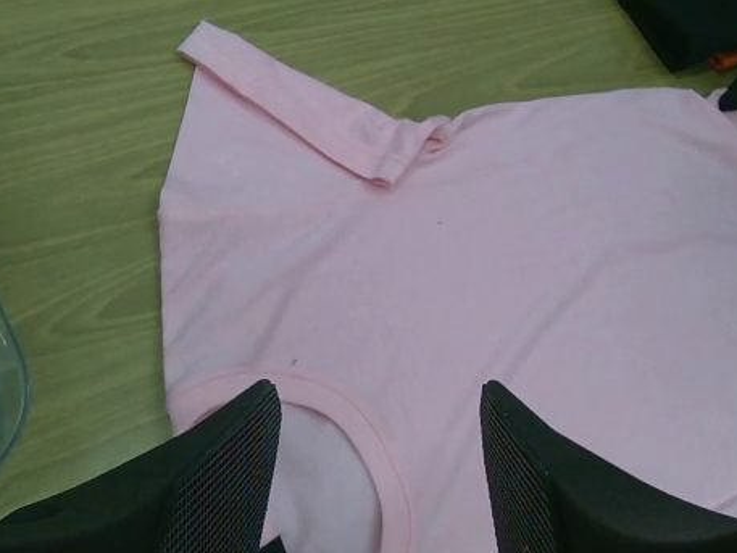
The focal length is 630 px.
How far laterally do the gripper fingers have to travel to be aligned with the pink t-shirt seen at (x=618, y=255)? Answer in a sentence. Measured sideways from the fingers, the position of the pink t-shirt is 16.8cm right.
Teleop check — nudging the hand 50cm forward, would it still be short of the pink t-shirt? no
